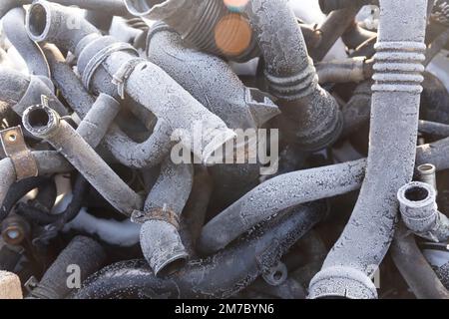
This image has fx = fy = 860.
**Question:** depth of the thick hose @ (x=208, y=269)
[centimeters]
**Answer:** about 102.4 centimeters

